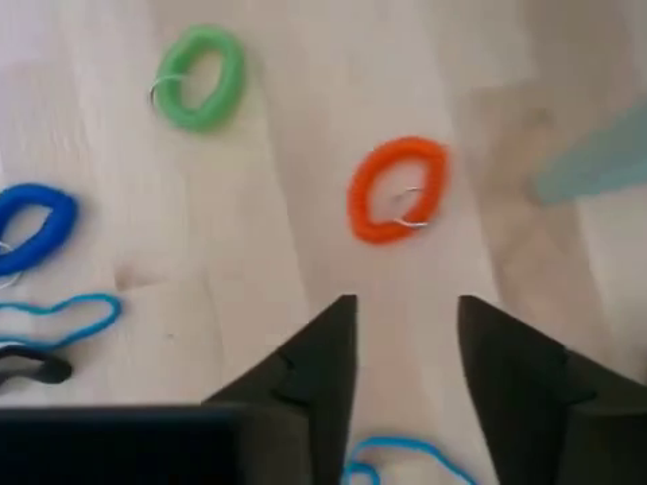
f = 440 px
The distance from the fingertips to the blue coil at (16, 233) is 22.7 cm.
